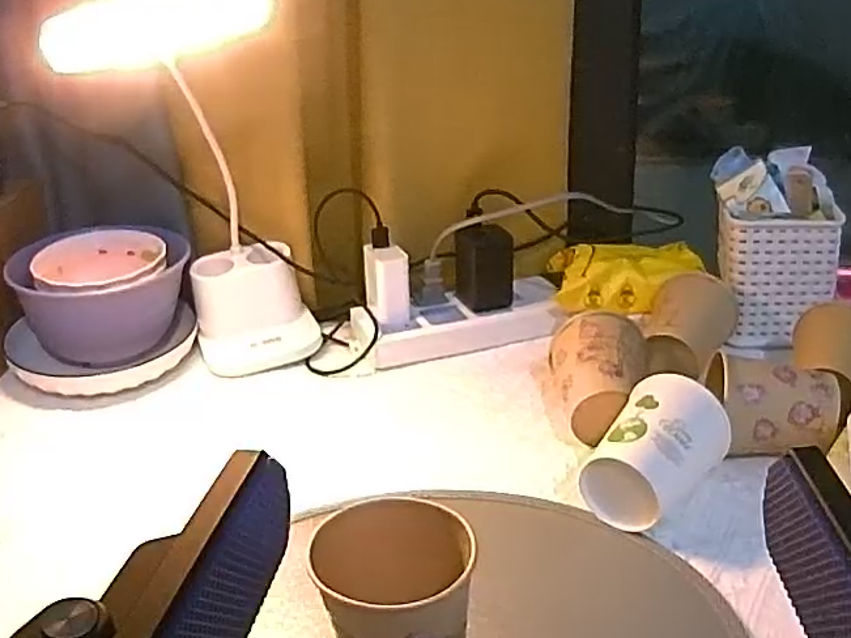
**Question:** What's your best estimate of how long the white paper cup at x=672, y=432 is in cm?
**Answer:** 9.7 cm or so.

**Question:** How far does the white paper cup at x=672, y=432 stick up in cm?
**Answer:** Its top is 7.0 cm up.

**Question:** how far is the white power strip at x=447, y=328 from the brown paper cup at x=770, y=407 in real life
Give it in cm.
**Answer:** Looks like 28.1 cm.

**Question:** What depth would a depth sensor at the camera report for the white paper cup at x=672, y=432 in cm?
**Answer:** Looks like 44.9 cm.

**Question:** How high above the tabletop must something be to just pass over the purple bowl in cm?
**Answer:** Its top is 8.6 cm up.

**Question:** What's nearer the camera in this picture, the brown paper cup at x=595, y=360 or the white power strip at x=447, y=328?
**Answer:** The brown paper cup sits closer.

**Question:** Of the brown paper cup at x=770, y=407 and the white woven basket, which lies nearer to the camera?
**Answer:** Should be the brown paper cup.

